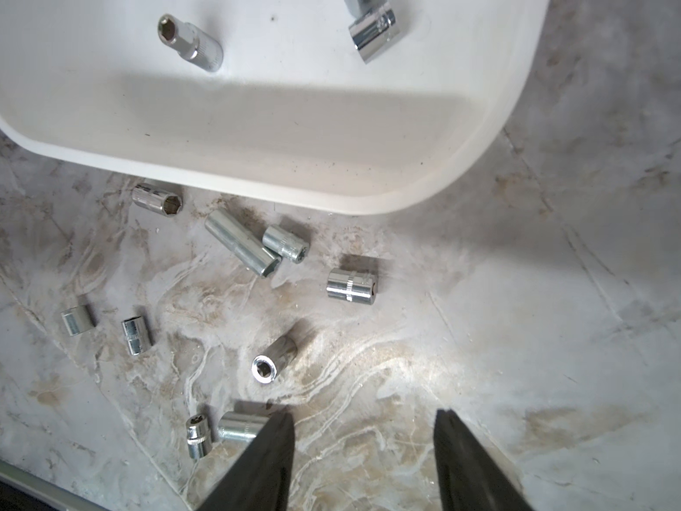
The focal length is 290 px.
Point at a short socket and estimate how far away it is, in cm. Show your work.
Pixel: (351, 285)
Opposite edges: (326, 281), (374, 290)
Apparent size = √((374 − 326)² + (290 − 281)²) = 49 px
Real size ≈ 2.8 cm
Distance from the camera = focal length × real size / apparent size = 290 × 2.8 / 49 = 16.6 cm
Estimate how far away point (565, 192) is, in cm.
13.8
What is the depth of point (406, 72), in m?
0.14
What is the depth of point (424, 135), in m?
0.15
